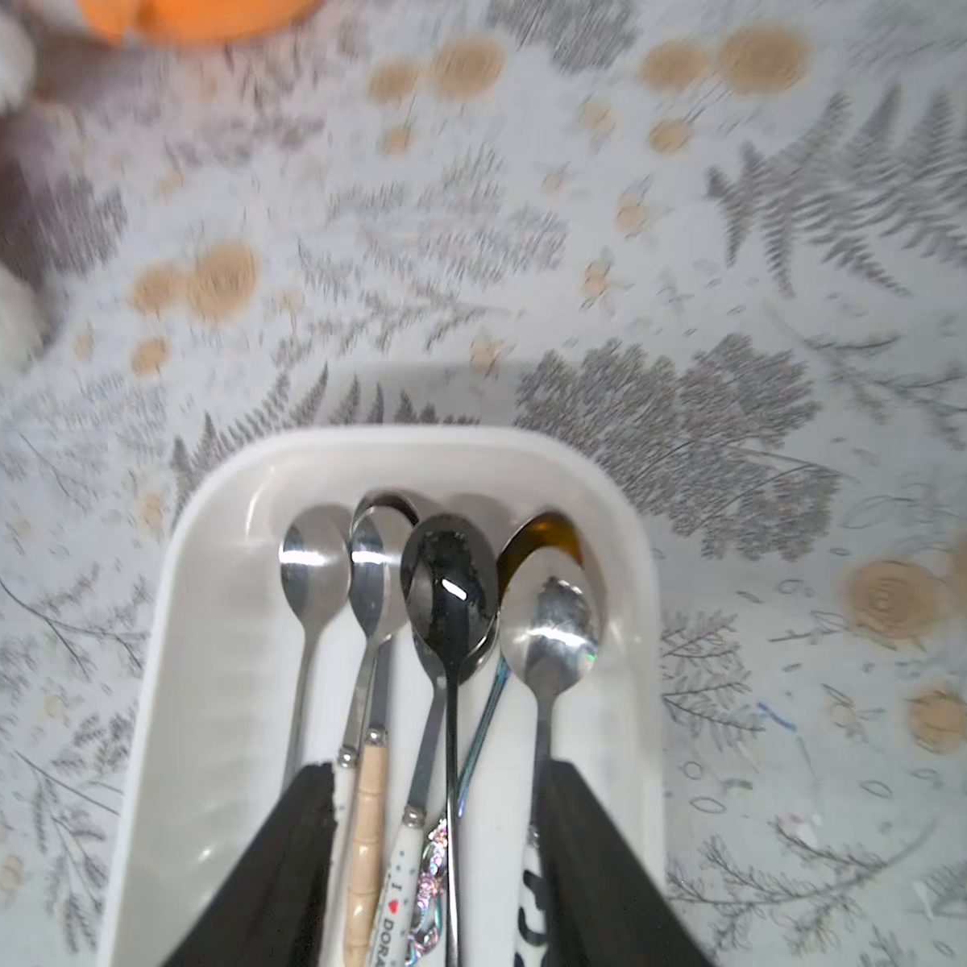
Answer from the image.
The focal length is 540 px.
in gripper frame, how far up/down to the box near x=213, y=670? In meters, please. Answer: The gripper's vertical error to the box near x=213, y=670, expressed in its own frame, is 0.060 m down.
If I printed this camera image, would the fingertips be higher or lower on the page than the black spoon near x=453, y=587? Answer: In the camera image, the fingertips appear lower than the black spoon near x=453, y=587.
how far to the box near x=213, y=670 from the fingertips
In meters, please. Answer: About 0.136 m straight-line.
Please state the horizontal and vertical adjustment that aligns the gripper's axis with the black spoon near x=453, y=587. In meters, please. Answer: You'd move 0.005 m to the right and 0.035 m down.
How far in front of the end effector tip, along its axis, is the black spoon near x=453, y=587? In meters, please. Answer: Close to 0.103 m.
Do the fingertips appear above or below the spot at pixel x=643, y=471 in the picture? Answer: The fingertips appear below the spot at pixel x=643, y=471 in the picture.
